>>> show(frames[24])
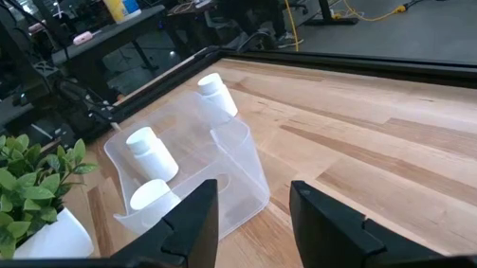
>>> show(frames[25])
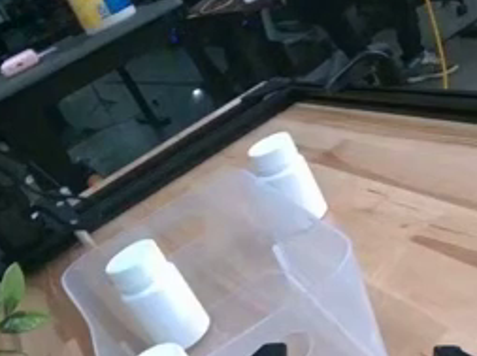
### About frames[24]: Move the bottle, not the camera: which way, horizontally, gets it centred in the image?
Right

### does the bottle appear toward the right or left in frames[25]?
Left

